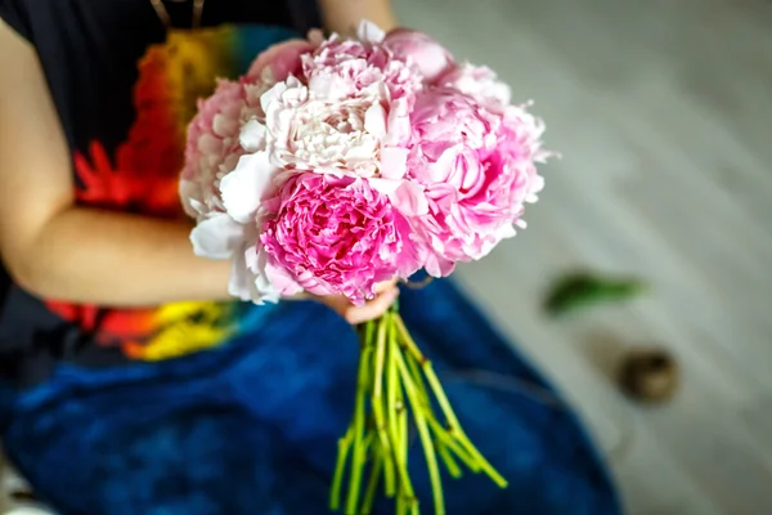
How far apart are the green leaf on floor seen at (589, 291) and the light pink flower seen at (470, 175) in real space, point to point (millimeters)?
About 715 mm.
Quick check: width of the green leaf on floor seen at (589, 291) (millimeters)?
About 41 mm.
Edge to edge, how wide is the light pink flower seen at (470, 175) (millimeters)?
About 108 mm.
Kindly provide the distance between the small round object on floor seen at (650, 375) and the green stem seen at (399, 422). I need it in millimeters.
About 577 mm.
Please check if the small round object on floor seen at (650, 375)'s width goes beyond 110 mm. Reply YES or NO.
NO.
